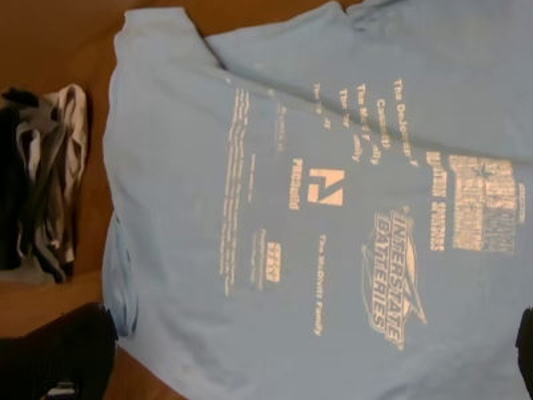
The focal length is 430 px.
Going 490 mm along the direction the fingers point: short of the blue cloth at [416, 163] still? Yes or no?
No
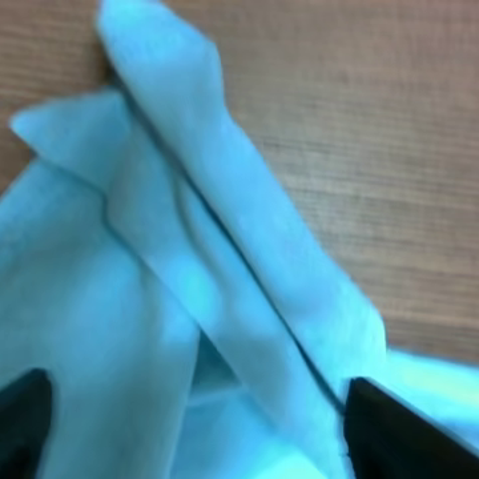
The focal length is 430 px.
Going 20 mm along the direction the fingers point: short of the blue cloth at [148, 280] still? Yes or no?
Yes
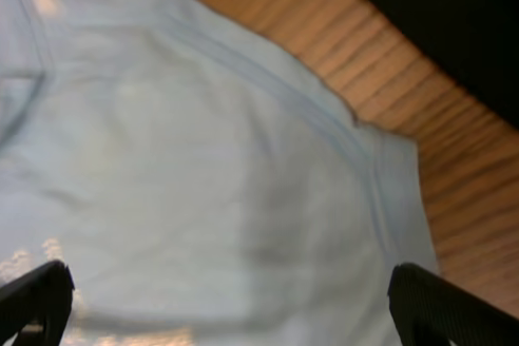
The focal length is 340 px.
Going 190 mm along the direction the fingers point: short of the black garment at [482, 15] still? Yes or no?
No
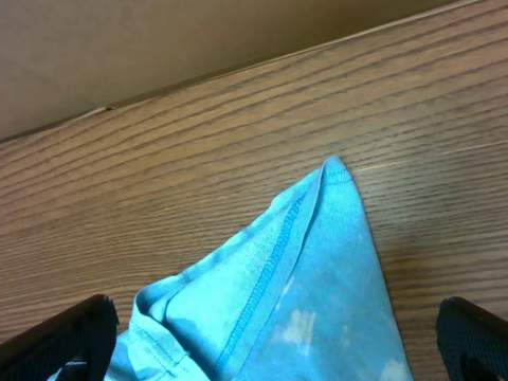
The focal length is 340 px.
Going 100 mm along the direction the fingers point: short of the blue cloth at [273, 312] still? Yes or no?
No
